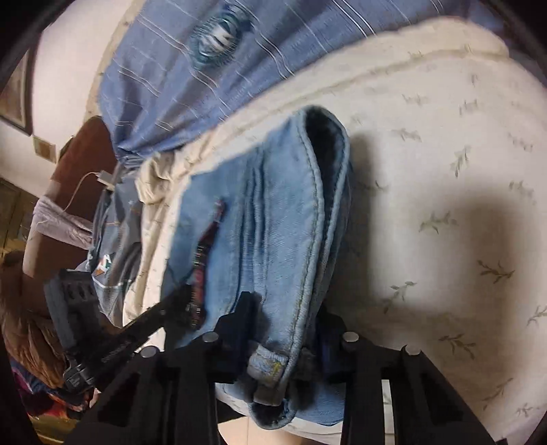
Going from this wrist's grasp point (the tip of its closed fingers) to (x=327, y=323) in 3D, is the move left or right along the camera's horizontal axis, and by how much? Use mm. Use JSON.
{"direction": "right", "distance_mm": 23}

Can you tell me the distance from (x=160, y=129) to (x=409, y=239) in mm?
574

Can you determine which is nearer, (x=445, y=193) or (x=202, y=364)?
(x=202, y=364)

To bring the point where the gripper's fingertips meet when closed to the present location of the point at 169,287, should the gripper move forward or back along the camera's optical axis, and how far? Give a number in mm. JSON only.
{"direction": "forward", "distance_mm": 66}

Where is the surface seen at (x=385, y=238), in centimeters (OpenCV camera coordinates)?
(7.5, -0.2, 13.4)

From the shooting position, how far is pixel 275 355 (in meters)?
0.085

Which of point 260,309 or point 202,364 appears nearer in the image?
point 202,364

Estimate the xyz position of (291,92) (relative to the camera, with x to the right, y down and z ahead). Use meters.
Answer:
(0.022, -0.237, 0.278)

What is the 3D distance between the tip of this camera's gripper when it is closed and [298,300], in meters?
0.035

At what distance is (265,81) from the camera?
311 mm

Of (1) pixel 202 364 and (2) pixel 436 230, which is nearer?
(1) pixel 202 364

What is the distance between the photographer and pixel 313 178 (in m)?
0.112

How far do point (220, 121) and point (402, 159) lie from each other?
400 millimetres

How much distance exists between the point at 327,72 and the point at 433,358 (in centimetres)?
36.3

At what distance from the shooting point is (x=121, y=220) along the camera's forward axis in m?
0.457

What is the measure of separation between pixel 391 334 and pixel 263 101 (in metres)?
0.392

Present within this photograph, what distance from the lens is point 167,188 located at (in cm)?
46.0

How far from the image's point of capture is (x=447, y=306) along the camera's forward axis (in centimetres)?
9.5

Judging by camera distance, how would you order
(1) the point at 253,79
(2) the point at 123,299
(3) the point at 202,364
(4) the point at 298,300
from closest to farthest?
(3) the point at 202,364, (4) the point at 298,300, (1) the point at 253,79, (2) the point at 123,299

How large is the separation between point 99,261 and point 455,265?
0.705 metres

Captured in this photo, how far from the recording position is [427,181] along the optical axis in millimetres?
121

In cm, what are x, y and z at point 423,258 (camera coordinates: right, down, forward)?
(9.5, 1.2, 11.3)

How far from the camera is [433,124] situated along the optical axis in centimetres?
12.3

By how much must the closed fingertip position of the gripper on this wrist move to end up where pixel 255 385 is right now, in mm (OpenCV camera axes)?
(-12, 31, -48)

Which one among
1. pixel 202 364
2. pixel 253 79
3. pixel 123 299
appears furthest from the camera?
pixel 123 299

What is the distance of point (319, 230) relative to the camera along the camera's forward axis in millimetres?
104

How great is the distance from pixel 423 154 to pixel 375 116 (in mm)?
69
